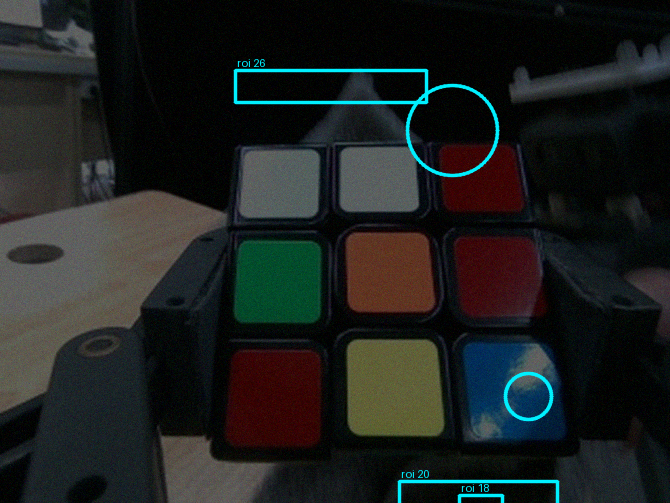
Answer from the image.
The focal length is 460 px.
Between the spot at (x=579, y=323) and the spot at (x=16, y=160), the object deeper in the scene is the spot at (x=16, y=160).
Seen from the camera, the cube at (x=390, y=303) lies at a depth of 88 mm.
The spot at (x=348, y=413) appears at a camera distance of 80 mm.
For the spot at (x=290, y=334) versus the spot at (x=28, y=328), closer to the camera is the spot at (x=290, y=334).
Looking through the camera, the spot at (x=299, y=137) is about 1338 mm away.
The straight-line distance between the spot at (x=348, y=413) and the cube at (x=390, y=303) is 22 mm.
